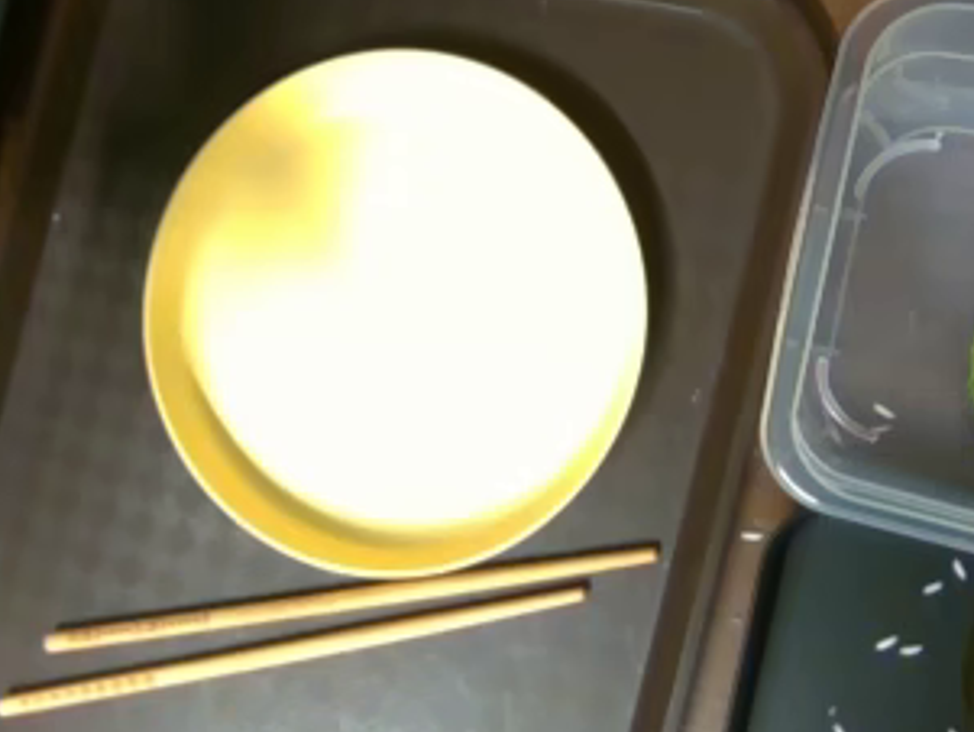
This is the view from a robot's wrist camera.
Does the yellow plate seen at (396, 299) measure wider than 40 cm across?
nope

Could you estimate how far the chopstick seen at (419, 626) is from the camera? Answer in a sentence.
It's 38 cm away.

